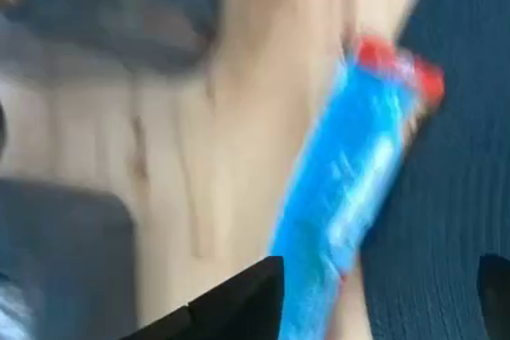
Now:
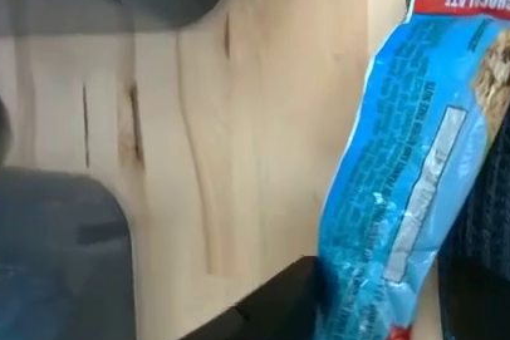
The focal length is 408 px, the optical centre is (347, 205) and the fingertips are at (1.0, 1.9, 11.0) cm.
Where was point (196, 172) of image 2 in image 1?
[186, 183]
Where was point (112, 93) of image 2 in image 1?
[122, 129]
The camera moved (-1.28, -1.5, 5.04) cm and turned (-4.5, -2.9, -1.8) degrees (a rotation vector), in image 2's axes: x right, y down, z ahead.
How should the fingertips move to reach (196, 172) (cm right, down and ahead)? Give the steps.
In image 1: (186, 183)
Lens distortion: small
Corrected for the turn = (186, 183) rotated by (4.5, 2.9, 1.8) degrees = (210, 147)
Parallax in y = 147 - 172 = -25 px
Pixels from centre = 147 - 205 = -58 px
Depth = (focal length · move down - pixels from centre · move ahead) / parallax = (408 · (-1.5) - (-58) · 5.04) / (-25) = (-612 - (-292.32)) / (-25) = -319.68 / (-25) = 12.8 cm
Right of the camera = (x - centre x) · depth / focal length = (196 - 347) · 12.8 / 408 = -4.7 cm
Down from the camera = (y - centre y) · depth / focal length = (172 - 205) · 12.8 / 408 = -1.0 cm
From the fingertips = (right, down, depth) - fingertips = (-4.7, -1.0, 12.8) - (1.0, 1.9, 11.0) = (-5.7, -2.9, 1.8) cm
Would the fingertips close on that exact spot? no
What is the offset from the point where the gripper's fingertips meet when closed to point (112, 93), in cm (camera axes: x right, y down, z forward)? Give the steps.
In image 1: (122, 129)
Lens distortion: small
Corrected for the turn = (122, 129) rotated by (4.5, 2.9, 1.8) degrees = (147, 91)
Parallax in x = 147 - 112 = 35 px
Pixels from centre = 147 - 347 = -200 px
Depth = (focal length · move right - pixels from centre · move ahead) / parallax = (408 · (-1.28) - (-200) · 5.04) / 35 = (-522.24 - (-1008)) / 35 = 485.76 / 35 = 13.9 cm
Right of the camera = (x - centre x) · depth / focal length = (112 - 347) · 13.9 / 408 = -8.0 cm
Down from the camera = (y - centre y) · depth / focal length = (93 - 205) · 13.9 / 408 = -3.8 cm
From the fingertips = (right, down, depth) - fingertips = (-8.0, -3.8, 13.9) - (1.0, 1.9, 11.0) = (-9.0, -5.7, 2.9) cm
Would the fingertips close on that exact spot? no
